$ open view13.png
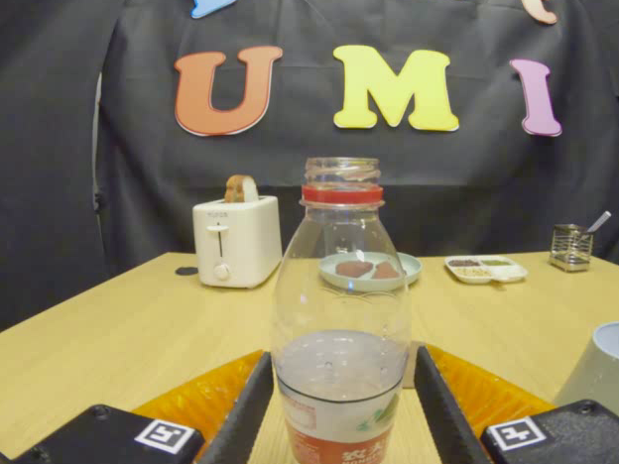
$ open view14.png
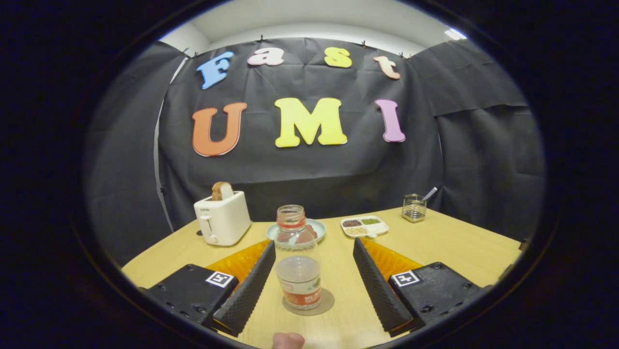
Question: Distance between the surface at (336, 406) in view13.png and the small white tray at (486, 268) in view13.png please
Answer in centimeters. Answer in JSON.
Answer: {"answer_cm": 57.7}

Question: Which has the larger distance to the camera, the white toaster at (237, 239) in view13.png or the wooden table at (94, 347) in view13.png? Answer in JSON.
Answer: {"answer": "white toaster"}

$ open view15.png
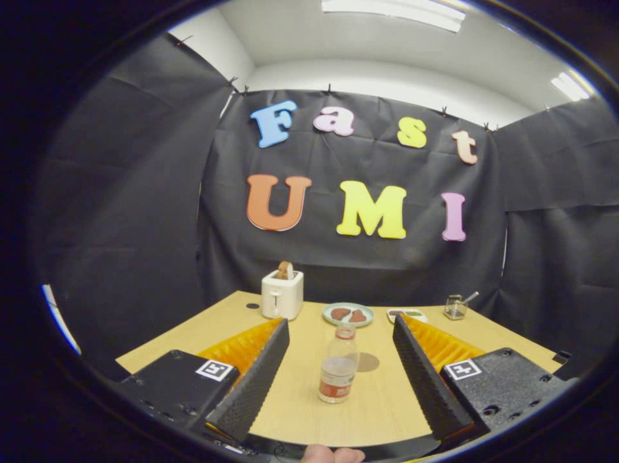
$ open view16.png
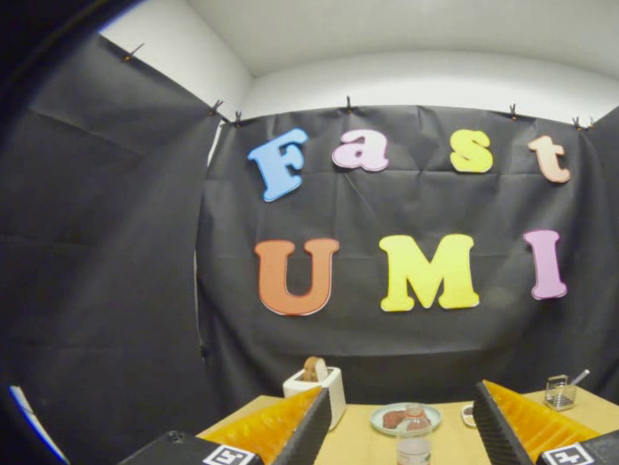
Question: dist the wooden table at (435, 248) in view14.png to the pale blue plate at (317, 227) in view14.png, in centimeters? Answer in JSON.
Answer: {"answer_cm": 39.6}

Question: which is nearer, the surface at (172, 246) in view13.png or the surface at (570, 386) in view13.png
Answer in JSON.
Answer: {"answer": "surface at (570, 386) in view13.png"}

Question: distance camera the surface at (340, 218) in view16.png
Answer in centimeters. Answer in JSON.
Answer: {"answer_cm": 111.5}

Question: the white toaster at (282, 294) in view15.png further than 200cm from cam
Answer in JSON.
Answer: {"answer": false}

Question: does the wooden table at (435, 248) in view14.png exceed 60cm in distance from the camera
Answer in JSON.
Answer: {"answer": false}

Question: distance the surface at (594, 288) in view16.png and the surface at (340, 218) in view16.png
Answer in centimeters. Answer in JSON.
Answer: {"answer_cm": 110.6}

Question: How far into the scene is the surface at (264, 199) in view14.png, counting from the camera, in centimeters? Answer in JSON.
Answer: {"answer_cm": 68.0}

